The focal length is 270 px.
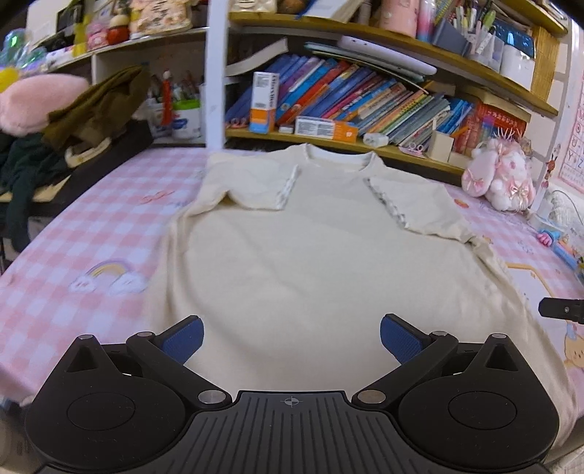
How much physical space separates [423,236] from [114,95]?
65.2 cm

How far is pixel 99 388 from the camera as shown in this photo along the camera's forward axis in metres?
0.051

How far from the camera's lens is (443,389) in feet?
0.181

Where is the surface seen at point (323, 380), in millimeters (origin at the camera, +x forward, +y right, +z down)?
(193, 24, 101)

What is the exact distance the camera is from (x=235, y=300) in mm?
248

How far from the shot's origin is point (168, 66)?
2.262 feet

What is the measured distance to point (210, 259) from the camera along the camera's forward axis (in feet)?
0.950

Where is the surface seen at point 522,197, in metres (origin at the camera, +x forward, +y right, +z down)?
(0.489, 0.576, -0.131)

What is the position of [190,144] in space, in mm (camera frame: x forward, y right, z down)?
(637, -265, -275)

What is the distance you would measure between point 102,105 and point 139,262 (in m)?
0.405

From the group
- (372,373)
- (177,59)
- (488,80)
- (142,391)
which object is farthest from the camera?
(177,59)

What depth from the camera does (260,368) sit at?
0.196 metres

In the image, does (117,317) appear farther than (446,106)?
No

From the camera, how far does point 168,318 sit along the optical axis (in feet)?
0.727

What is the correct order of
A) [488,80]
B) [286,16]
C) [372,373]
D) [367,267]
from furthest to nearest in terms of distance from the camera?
[488,80] → [286,16] → [367,267] → [372,373]

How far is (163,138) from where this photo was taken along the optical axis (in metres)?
0.657

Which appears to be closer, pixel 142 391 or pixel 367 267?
pixel 142 391

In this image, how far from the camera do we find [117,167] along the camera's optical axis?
489 mm

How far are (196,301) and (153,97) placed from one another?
75.6 cm

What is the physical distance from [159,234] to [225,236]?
0.294ft

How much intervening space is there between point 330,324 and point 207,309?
0.369 feet

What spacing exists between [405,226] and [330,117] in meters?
0.383

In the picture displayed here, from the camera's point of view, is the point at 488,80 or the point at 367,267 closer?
the point at 367,267
